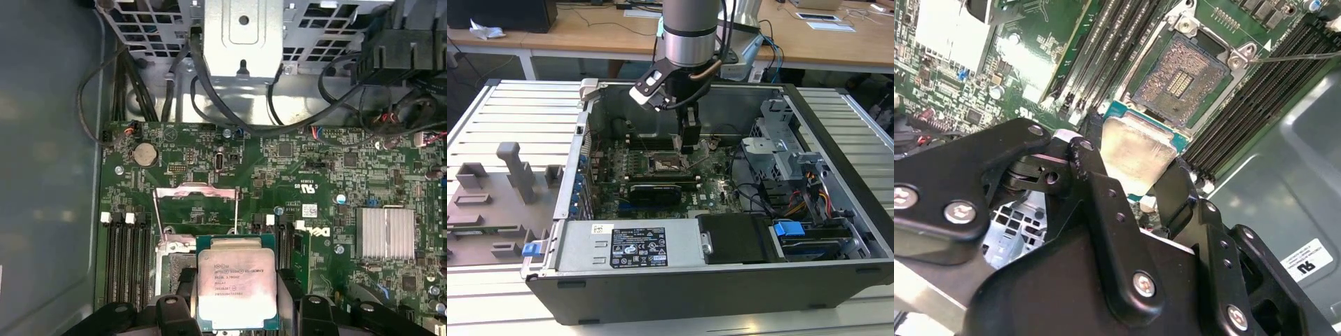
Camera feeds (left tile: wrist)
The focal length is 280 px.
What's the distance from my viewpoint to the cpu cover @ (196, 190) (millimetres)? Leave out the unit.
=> 242
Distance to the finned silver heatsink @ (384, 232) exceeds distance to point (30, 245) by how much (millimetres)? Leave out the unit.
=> 70
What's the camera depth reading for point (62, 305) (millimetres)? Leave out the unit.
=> 195
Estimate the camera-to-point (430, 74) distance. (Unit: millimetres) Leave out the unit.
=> 181
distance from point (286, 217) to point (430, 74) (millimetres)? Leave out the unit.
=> 140
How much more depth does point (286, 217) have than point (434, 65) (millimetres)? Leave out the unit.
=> 49
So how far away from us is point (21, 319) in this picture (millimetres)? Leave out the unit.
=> 156
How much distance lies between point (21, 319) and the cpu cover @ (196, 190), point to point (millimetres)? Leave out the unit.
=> 142
